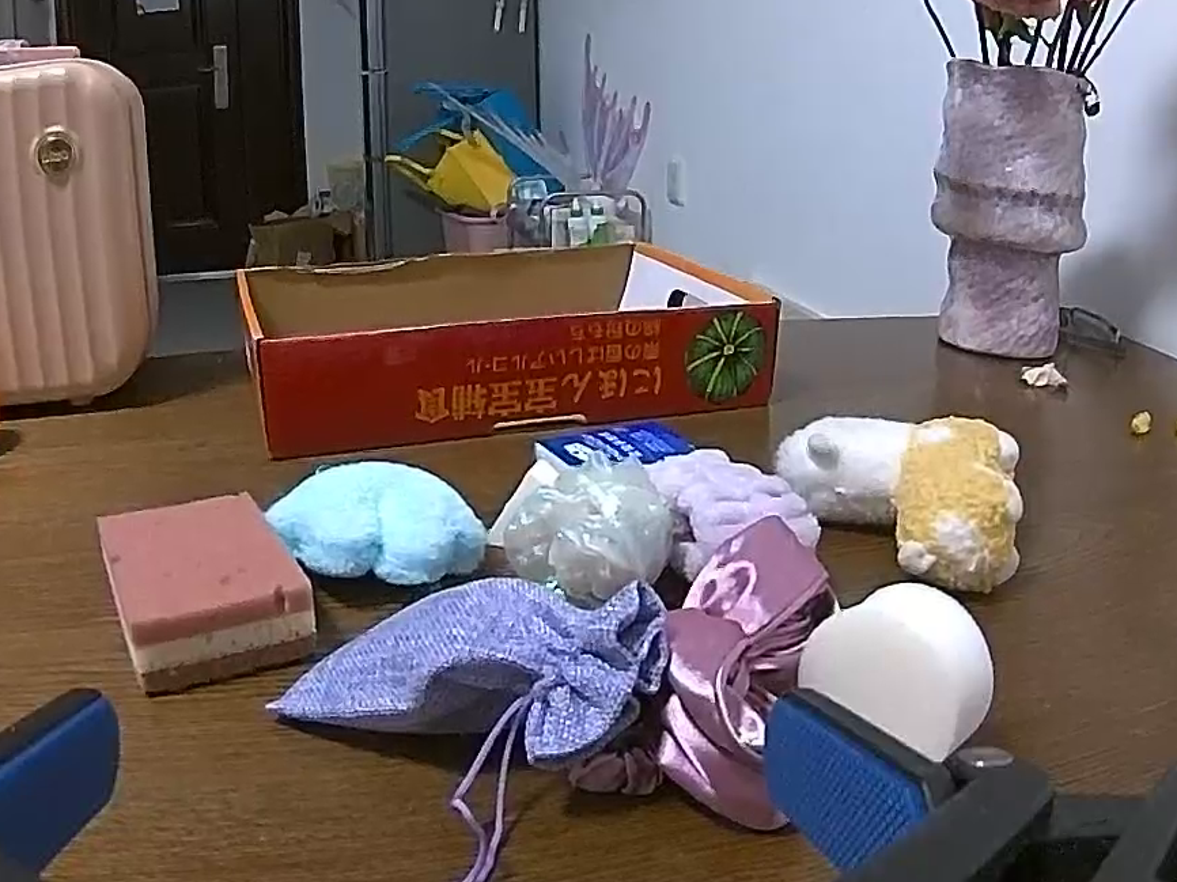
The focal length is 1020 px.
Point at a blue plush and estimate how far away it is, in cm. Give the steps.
Pixel: (377, 523)
Endpoints: (269, 509), (487, 535)
Size in the image = √((487 − 269)² + (535 − 509)²) = 220 px
Actual size ≈ 9.4 cm
Distance = focal length × actual size / size in the image = 1020 × 9.4 / 220 = 43.6 cm
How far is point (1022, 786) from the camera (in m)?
0.085
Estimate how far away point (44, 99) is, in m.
0.591
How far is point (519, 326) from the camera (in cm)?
58.2
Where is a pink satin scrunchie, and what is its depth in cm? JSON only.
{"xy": [734, 648], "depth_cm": 28.7}
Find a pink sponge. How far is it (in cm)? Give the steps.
Pixel: (199, 589)
Endpoints: (116, 610), (297, 565)
Size in the image = √((297 − 116)² + (610 − 565)²) = 187 px
Actual size ≈ 7.1 cm
Distance = focal length × actual size / size in the image = 1020 × 7.1 / 187 = 38.7 cm
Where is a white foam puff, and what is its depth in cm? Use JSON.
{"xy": [905, 662], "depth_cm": 28.1}
